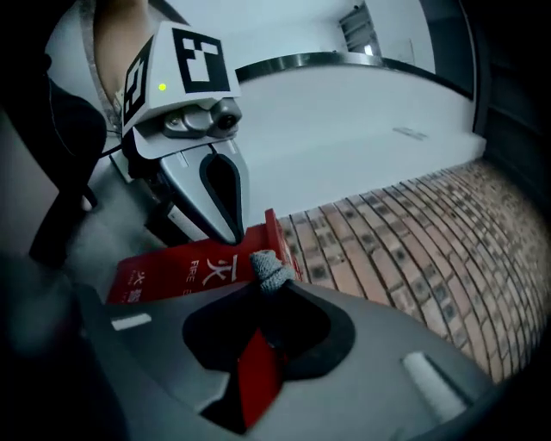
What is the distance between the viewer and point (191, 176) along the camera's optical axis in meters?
0.091

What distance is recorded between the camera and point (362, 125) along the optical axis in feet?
1.335

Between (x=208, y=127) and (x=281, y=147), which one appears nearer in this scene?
(x=208, y=127)

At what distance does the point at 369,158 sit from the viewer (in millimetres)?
439

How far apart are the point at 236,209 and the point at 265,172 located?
0.368 m

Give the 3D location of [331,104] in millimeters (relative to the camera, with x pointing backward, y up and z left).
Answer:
(-383, 425, -221)

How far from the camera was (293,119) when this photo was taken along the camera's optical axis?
0.415 meters

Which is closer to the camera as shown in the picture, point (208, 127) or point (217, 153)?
point (208, 127)

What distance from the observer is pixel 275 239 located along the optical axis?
0.182 m

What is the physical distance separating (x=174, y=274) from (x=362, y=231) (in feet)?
1.654

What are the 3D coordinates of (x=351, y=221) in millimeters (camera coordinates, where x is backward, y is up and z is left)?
(-405, -21, -265)

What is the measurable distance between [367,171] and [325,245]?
0.362 m

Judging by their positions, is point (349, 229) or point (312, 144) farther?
point (312, 144)

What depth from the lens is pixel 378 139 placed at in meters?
0.416

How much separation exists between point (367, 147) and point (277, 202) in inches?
17.23

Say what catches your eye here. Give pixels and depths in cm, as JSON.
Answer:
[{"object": "small grey cloth", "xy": [270, 267], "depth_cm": 10.6}]

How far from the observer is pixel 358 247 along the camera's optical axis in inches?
13.24

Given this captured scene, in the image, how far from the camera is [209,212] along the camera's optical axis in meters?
0.105
